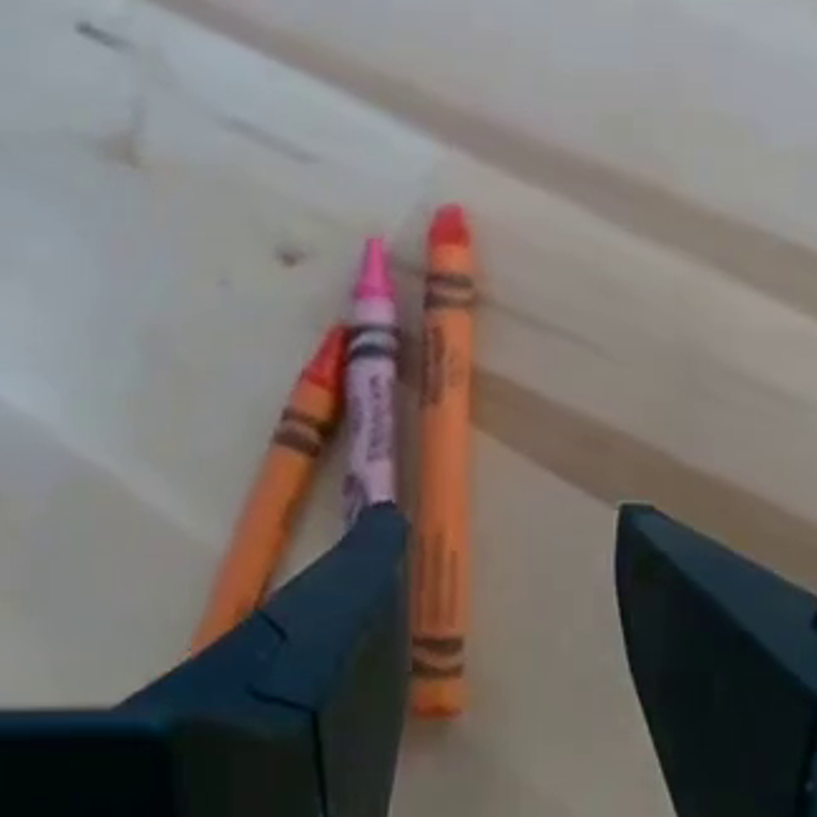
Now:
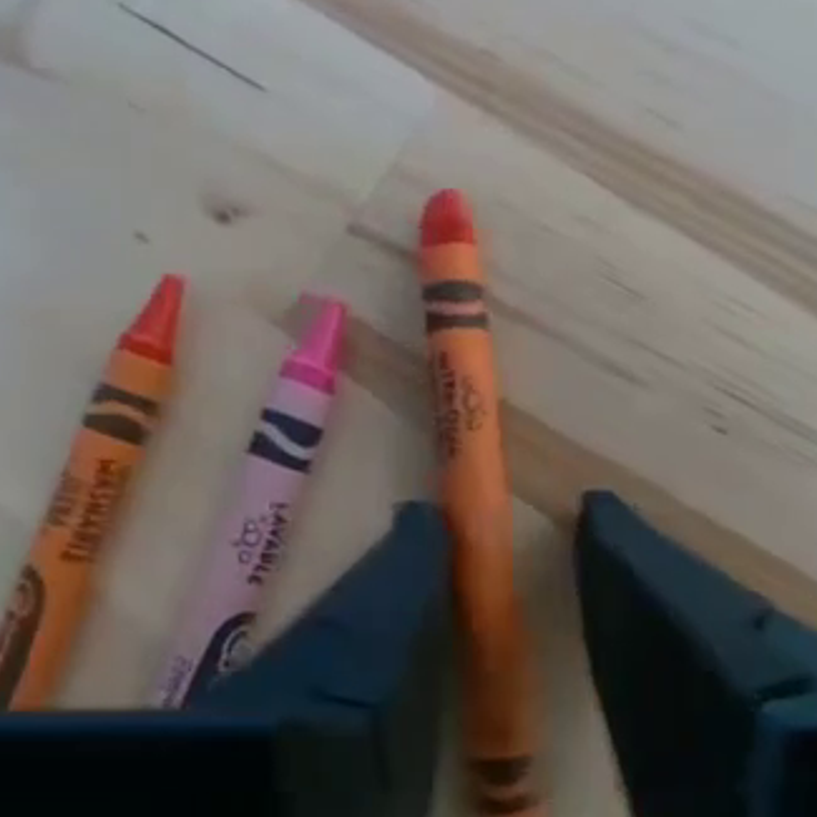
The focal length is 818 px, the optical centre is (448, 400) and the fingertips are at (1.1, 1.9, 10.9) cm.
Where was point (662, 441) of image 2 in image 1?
[644, 404]
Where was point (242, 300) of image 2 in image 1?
[304, 323]
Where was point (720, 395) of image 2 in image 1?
[691, 365]
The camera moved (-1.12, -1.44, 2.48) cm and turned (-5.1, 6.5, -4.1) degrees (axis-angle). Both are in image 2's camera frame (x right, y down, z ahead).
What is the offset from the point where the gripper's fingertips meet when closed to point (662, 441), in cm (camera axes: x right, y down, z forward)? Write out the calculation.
Match in image 1: (644, 404)
Lens distortion: small
Corrected for the turn = (644, 404) rotated by (5.1, -6.5, 4.1) degrees = (550, 342)
Shift in x = 550 - 662 = -112 px
Pixels from centre = 550 - 448 = 102 px
Depth = (focal length * move right - pixels from centre * move ahead) / shift = (818 * (-1.12) - 102 * 2.48) / (-112) = (-916.16 - 252.96) / (-112) = -1169.12 / (-112) = 10.4 cm
Right of the camera = (x - centre x) * depth / focal length = (662 - 448) * 10.4 / 818 = 2.7 cm
Down from the camera = (y - centre y) * depth / focal length = (441 - 400) * 10.4 / 818 = 0.5 cm
Offset = (right, down, depth) - fingertips = (2.7, 0.5, 10.4) - (1.1, 1.9, 10.9) = (1.6, -1.4, -0.5) cm
Would closing now pinch that exact spot? maybe
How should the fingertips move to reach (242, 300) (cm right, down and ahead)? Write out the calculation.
Match in image 1: (304, 323)
Lens distortion: small
Corrected for the turn = (304, 323) rotated by (5.1, -6.5, 4.1) degrees = (212, 232)
Shift in y = 232 - 300 = -68 px
Pixels from centre = 232 - 400 = -168 px
Depth = (focal length * move down - pixels from centre * move ahead) / shift = (818 * (-1.44) - (-168) * 2.48) / (-68) = (-1177.92 - (-416.64)) / (-68) = -761.28 / (-68) = 11.2 cm
Right of the camera = (x - centre x) * depth / focal length = (242 - 448) * 11.2 / 818 = -2.8 cm
Down from the camera = (y - centre y) * depth / focal length = (300 - 400) * 11.2 / 818 = -1.4 cm
Offset = (right, down, depth) - fingertips = (-2.8, -1.4, 11.2) - (1.1, 1.9, 10.9) = (-3.9, -3.3, 0.3) cm
Would closing now pinch that exact spot? no
